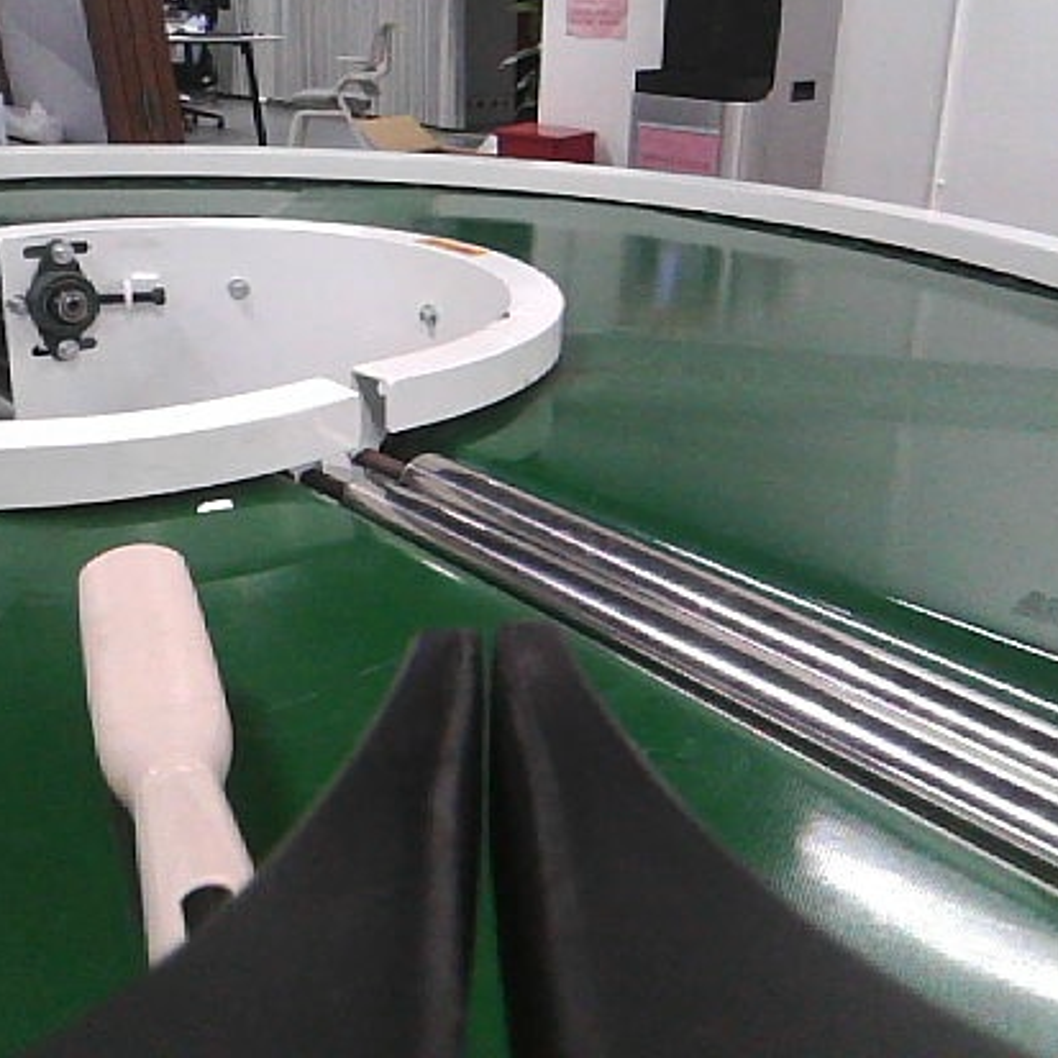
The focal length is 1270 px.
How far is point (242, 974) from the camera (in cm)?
6.6
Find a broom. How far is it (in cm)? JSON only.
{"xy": [160, 716], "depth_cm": 35.4}
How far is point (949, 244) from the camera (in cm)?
127.7
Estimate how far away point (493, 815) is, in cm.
10.7
